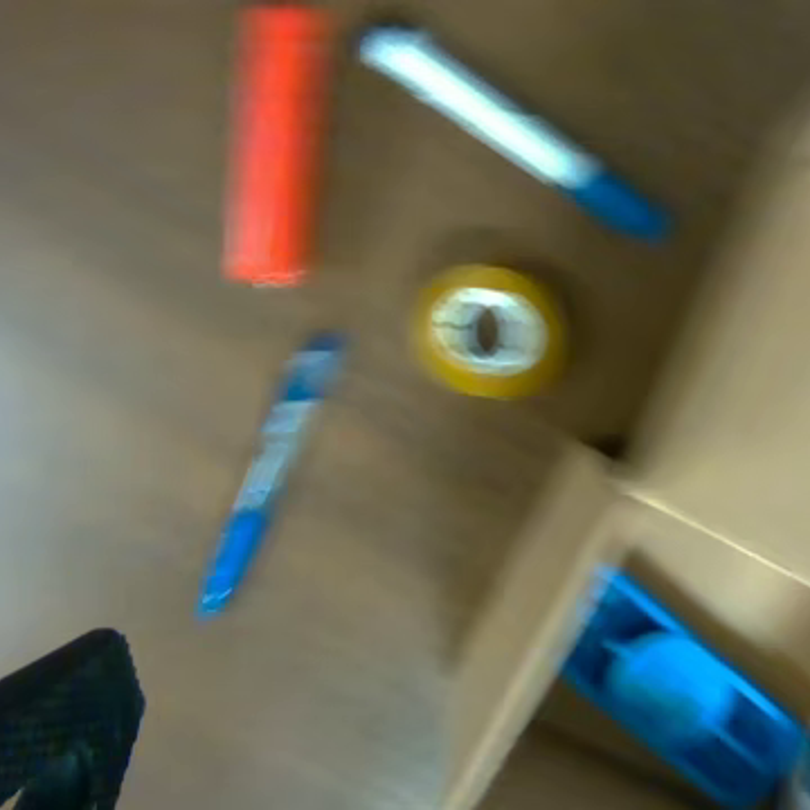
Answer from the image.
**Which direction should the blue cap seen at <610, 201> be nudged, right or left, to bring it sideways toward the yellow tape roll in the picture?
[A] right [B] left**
[B]

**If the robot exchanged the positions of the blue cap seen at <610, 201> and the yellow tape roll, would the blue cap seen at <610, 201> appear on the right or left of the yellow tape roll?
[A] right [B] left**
[B]

